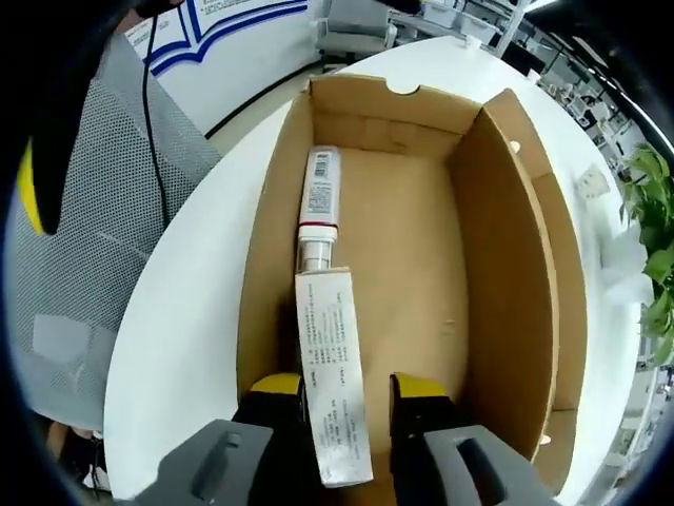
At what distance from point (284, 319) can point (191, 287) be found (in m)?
0.103

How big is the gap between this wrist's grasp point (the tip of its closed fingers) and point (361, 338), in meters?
0.029

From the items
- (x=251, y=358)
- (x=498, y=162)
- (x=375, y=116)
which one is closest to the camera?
(x=251, y=358)

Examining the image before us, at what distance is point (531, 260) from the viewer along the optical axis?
104 mm

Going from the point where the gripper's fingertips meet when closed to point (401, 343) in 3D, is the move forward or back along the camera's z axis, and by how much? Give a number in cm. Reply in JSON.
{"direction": "forward", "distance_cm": 3.0}

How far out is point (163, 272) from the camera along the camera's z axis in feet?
0.525

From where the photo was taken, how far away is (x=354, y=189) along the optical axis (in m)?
0.189

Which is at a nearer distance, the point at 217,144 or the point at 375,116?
the point at 375,116

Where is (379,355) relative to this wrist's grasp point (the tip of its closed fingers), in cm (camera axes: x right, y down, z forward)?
(1.2, 0.6, 2.6)

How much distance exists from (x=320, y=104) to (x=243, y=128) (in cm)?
152.0

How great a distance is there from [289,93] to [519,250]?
76.48 inches

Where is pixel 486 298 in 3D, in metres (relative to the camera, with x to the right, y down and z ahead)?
(0.107, 0.021, 0.149)

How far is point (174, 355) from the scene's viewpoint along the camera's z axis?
0.463ft

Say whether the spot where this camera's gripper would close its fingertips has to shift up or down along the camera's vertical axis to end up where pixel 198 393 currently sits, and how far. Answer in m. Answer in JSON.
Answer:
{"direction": "down", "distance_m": 0.047}

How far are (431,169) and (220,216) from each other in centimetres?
21.5

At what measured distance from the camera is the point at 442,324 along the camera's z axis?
0.164 m

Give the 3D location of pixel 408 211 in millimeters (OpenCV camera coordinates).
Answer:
(53, -53, 188)

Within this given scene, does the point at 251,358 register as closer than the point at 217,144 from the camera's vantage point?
Yes

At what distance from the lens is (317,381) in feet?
0.277

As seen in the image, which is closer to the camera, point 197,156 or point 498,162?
point 498,162

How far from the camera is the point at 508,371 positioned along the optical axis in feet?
0.359

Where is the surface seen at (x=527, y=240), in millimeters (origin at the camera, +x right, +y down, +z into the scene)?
(115, -20, 108)

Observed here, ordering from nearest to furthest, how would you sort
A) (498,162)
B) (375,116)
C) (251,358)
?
(251,358) < (498,162) < (375,116)

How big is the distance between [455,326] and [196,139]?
0.331 meters

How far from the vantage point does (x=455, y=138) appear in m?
0.171

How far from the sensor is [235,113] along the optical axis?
1.211 meters
